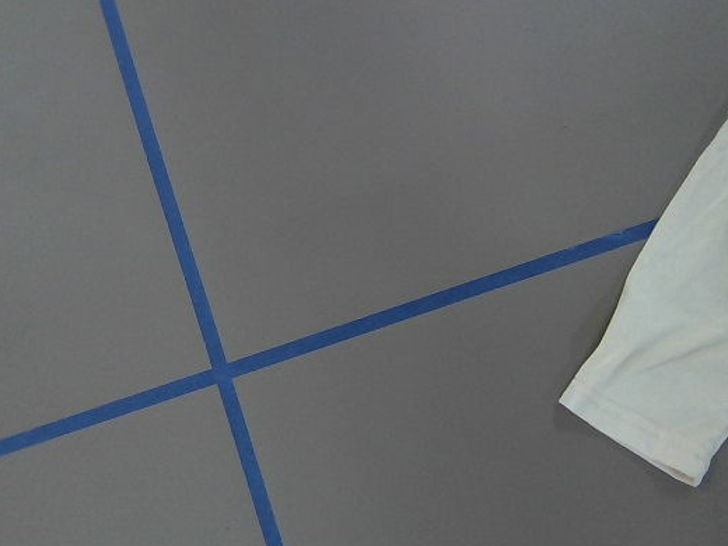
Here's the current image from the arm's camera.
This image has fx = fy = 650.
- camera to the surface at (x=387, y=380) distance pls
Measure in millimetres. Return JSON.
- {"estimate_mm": 409}
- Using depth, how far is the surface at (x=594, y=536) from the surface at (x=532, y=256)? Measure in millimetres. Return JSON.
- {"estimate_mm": 175}
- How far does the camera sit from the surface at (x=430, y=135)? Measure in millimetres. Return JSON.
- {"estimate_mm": 420}
